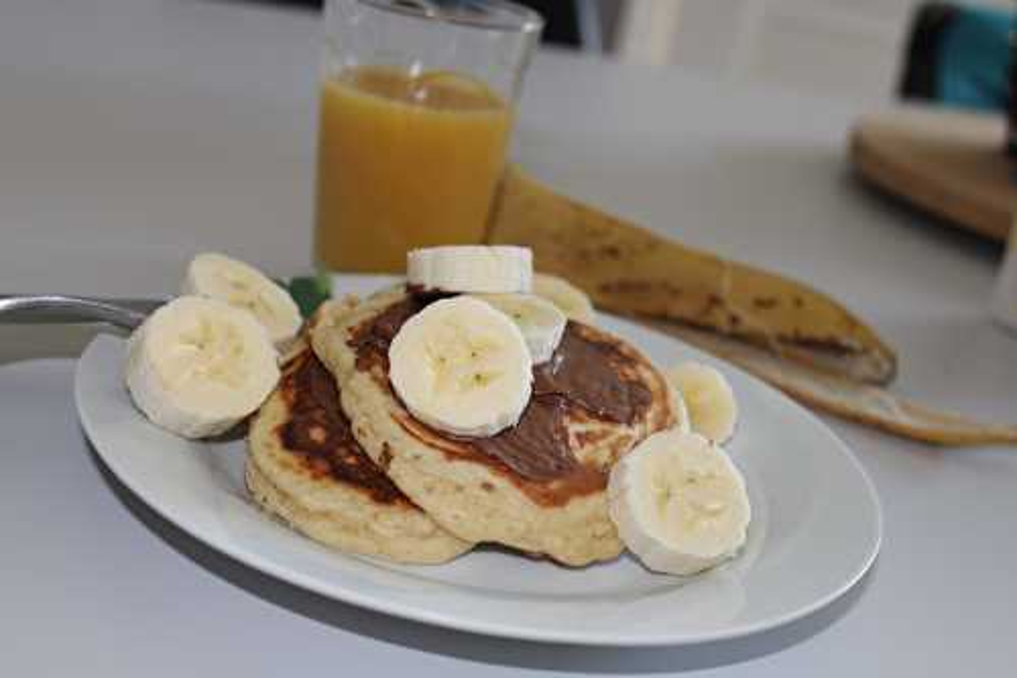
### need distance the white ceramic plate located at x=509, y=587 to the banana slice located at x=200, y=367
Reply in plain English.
The 3D distance between the white ceramic plate located at x=509, y=587 and the banana slice located at x=200, y=367 comes to 9.4 cm.

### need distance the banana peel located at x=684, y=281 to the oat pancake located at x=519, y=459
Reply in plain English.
The 3D distance between the banana peel located at x=684, y=281 and the oat pancake located at x=519, y=459 comes to 21.5 cm.

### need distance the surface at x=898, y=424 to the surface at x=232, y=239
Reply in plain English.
The 3D distance between the surface at x=898, y=424 and the surface at x=232, y=239 comes to 24.3 cm.

